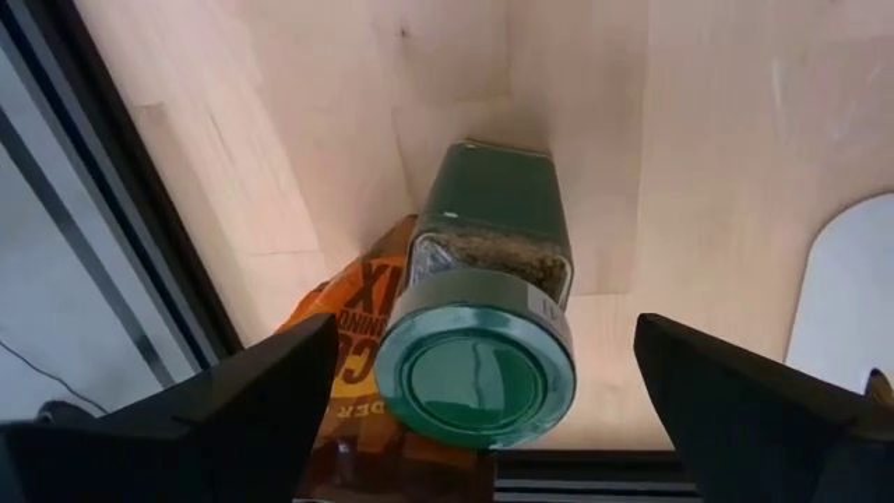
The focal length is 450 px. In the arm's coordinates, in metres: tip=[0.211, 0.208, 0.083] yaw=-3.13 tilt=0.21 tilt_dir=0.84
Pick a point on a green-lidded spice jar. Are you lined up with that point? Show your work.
Green-lidded spice jar: pixel (482, 366)
Where the gripper would land: (492, 335)
Offset right in the picture ≈ -0.001 m
Offset up in the picture ≈ 0.002 m
Picture right, in the arm's axes = (cos(yaw), sin(yaw)) = (cos(-3.13), sin(-3.13)) = (-1.000, -0.012)
Picture up, in the arm's axes = (-sin(yaw), cos(yaw)) = (0.012, -1.000)
Move = offset right × picture right + offset up × picture up = -0.001 × (-1.000, -0.012) + 0.002 × (0.012, -1.000) = (0.001, -0.002) m
Target = tip + move = (0.211, 0.208) + (0.001, -0.002) = (0.212, 0.206) m
Distance to move = √(0.001² + (-0.002)²) = 0.002 m
Lined up (within 0.02 m)? 0.002 < 0.02, so yes
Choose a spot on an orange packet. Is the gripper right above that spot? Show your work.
Orange packet: pixel (356, 343)
Where the gripper would land: (492, 335)
Offset right in the picture ≈ -0.043 m
Offset up in the picture ≈ -0.023 m
Picture right, in the arm's axes = (cos(yaw), sin(yaw)) = (cos(-3.13), sin(-3.13)) = (-1.000, -0.012)
Picture up, in the arm's axes = (-sin(yaw), cos(yaw)) = (0.012, -1.000)
Move = offset right × picture right + offset up × picture up = -0.043 × (-1.000, -0.012) + (-0.023) × (0.012, -1.000) = (0.043, 0.024) m
Target = tip + move = (0.211, 0.208) + (0.043, 0.024) = (0.254, 0.232) m
Distance to move = √(0.043² + 0.024²) = 0.049 m
Lined up (within 0.02 m)? 0.049 ≥ 0.02, so no
